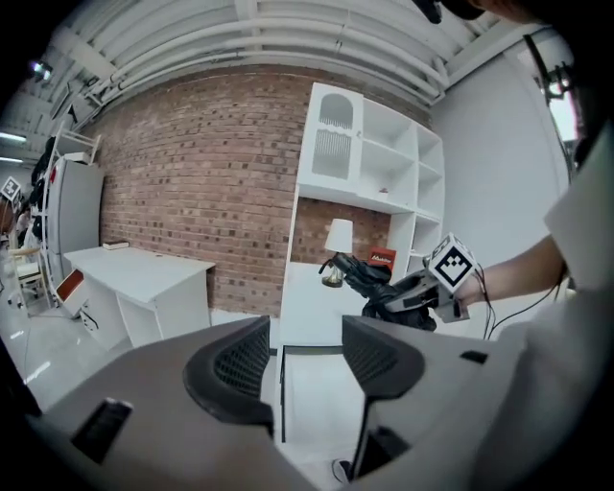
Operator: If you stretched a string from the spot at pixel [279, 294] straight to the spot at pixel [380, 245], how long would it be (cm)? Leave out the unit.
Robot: 87.3
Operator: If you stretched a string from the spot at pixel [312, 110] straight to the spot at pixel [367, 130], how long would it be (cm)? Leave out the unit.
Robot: 53.7
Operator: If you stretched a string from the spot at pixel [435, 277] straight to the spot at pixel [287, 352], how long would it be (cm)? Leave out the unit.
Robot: 49.0
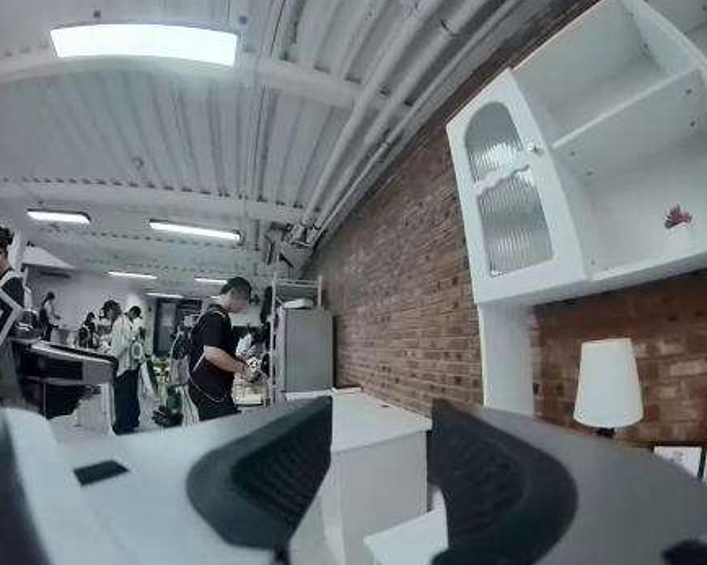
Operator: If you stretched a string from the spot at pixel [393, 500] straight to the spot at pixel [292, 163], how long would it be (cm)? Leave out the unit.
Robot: 284.5
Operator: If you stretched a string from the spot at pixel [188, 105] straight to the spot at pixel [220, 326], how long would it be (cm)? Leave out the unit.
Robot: 180.6
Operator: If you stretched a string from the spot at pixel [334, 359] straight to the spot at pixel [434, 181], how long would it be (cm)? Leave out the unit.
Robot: 211.0
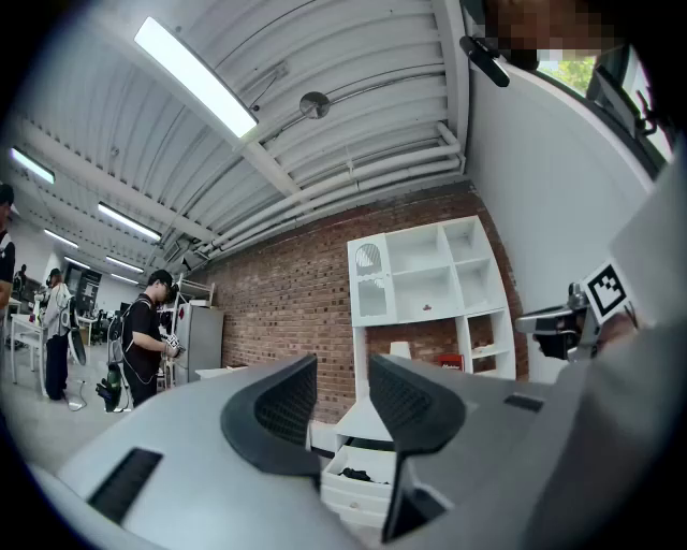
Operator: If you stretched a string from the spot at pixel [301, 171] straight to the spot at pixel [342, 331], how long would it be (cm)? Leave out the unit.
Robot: 182.4
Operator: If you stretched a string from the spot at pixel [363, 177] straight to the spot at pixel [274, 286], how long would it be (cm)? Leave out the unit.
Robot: 158.5
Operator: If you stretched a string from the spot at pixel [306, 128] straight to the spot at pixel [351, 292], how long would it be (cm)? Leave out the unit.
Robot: 156.6
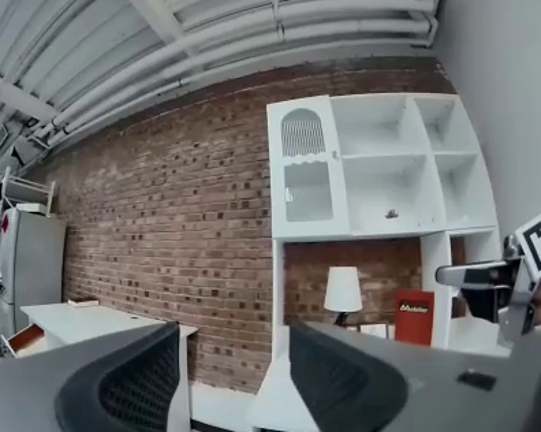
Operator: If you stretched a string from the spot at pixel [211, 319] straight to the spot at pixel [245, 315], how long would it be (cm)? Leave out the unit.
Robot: 22.3
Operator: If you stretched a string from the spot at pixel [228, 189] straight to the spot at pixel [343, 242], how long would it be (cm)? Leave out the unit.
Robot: 74.3
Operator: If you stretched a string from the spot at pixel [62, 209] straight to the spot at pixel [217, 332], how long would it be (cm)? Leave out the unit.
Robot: 225.5
